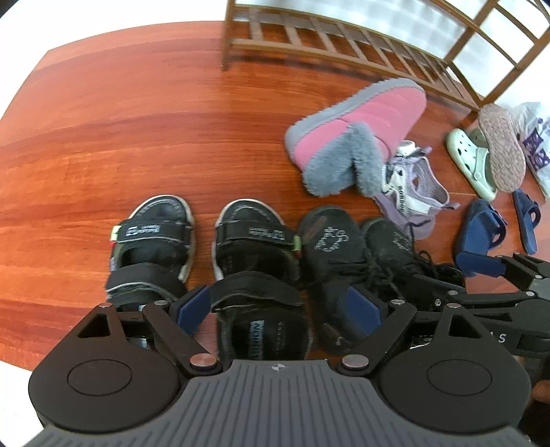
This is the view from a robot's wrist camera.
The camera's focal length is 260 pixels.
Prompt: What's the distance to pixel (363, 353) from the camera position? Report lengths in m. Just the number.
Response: 0.063

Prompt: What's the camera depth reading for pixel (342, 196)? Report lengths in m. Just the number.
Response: 0.334

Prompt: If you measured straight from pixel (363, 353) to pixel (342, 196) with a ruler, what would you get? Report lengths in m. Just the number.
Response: 0.287

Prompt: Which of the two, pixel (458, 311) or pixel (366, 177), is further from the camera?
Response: pixel (366, 177)

